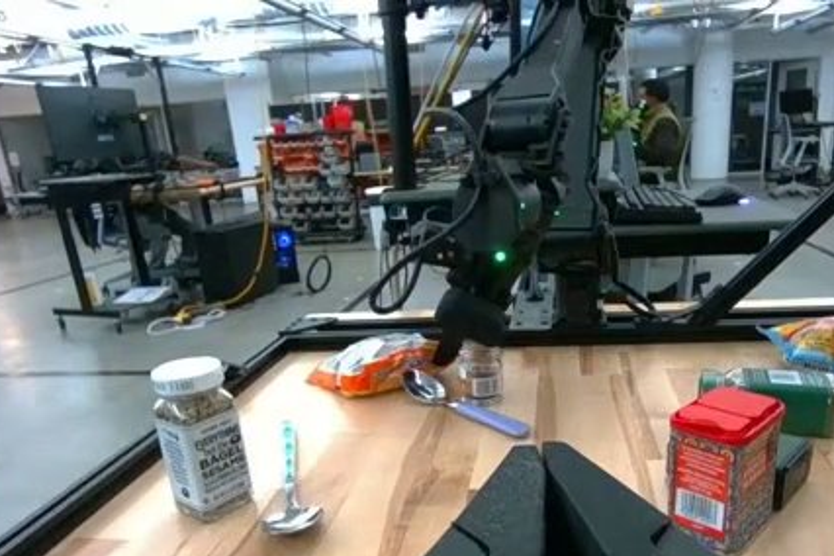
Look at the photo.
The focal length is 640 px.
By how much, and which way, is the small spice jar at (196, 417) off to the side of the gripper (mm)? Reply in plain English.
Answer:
About 202 mm to the left.
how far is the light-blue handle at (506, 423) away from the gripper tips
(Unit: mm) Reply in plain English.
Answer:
I'd put it at 449 mm.
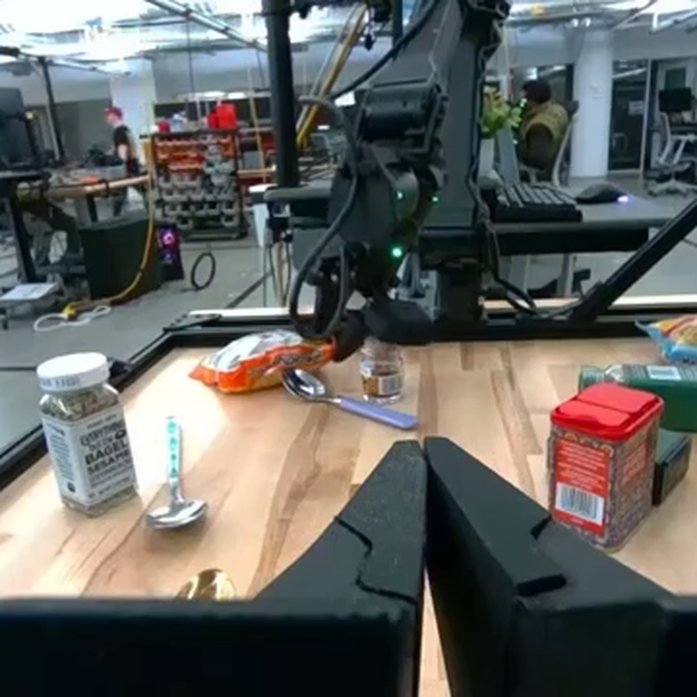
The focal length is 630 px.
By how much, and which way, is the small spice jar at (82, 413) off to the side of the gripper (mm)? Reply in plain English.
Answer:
About 202 mm to the left.
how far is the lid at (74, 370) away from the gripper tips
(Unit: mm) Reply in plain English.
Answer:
I'd put it at 374 mm.
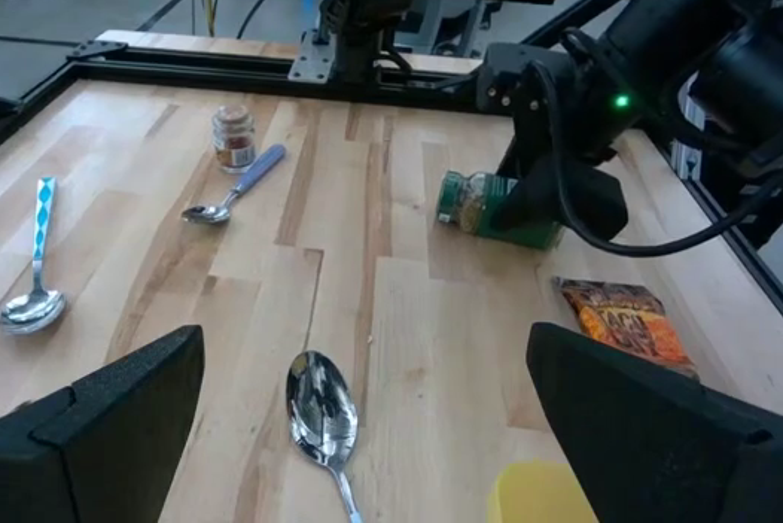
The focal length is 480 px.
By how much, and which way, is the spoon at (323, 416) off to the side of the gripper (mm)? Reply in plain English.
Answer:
About 10 mm to the left.
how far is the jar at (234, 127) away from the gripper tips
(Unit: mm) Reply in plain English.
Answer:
I'd put it at 390 mm.
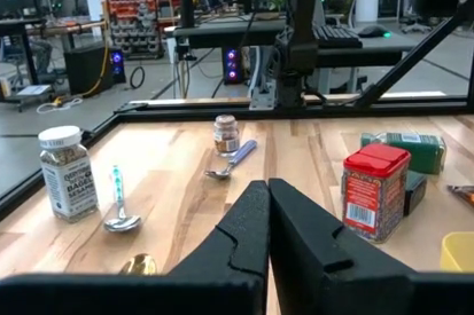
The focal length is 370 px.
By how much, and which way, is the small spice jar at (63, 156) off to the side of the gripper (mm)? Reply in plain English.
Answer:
About 204 mm to the left.
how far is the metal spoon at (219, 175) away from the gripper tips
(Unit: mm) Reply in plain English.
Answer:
I'd put it at 412 mm.
